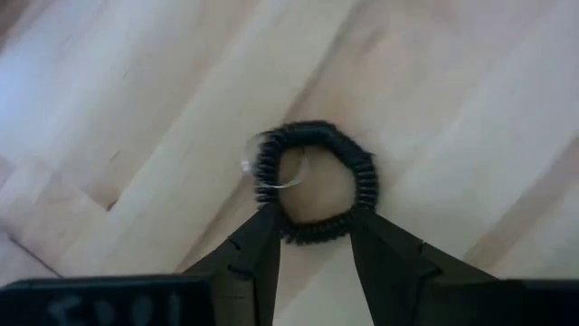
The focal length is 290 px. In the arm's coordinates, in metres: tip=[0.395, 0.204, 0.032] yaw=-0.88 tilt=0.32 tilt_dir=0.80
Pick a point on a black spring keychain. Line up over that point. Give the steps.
Black spring keychain: pixel (314, 192)
Spot straight below the gripper: (315, 204)
Error right in the picture ≈ -0.001 m
Error up in the picture ≈ 0.005 m
Picture right, in the arm's axes = (cos(yaw), sin(yaw)) = (cos(-0.88), sin(-0.88)) = (0.637, -0.771)
Picture up, in the arm's axes = (-sin(yaw), cos(yaw)) = (0.771, 0.637)
Move = error right × picture right + error up × picture up = -0.001 × (0.637, -0.771) + 0.005 × (0.771, 0.637) = (0.003, 0.004) m
Target = tip + move = (0.395, 0.204) + (0.003, 0.004) = (0.398, 0.208) m
Distance to move = √(0.003² + 0.004²) = 0.005 m
Lined up before the move (within 0.02 m)? 0.005 < 0.02, so yes
